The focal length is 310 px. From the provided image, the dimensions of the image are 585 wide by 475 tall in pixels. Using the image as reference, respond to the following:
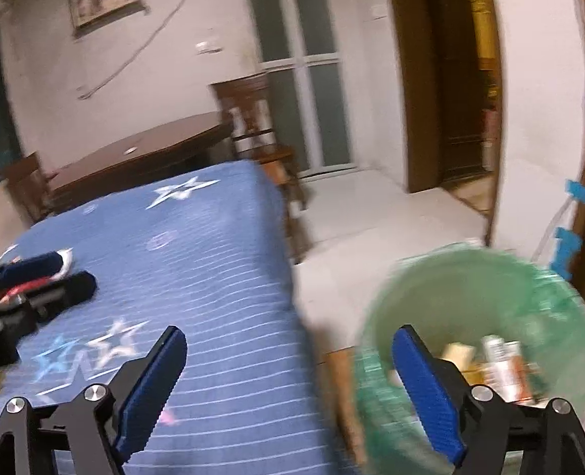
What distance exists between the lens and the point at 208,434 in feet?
0.538

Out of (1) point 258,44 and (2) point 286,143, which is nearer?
(1) point 258,44

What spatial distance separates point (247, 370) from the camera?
0.678ft

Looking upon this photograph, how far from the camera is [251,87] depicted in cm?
204.3

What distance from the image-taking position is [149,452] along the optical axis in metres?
0.152

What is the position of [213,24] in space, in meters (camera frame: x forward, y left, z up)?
(1.804, 0.565, 1.543)

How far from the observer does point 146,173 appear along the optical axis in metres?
1.123

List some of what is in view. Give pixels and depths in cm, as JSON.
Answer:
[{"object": "packets", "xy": [502, 365], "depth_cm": 25.8}, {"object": "dark wooden table", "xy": [139, 153], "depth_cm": 113.5}]

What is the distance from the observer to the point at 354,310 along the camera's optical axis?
1.253 meters

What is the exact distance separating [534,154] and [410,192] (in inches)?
47.31

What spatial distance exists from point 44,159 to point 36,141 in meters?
0.178

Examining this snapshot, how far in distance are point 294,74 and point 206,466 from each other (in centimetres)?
246.4

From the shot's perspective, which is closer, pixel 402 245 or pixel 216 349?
pixel 216 349

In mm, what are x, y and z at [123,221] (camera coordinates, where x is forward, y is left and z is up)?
(516, 313, 31)

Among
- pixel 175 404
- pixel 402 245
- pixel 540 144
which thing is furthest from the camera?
pixel 402 245

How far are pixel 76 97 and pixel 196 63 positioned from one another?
0.996 m

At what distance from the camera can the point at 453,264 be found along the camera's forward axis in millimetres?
303

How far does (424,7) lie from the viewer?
1453 mm
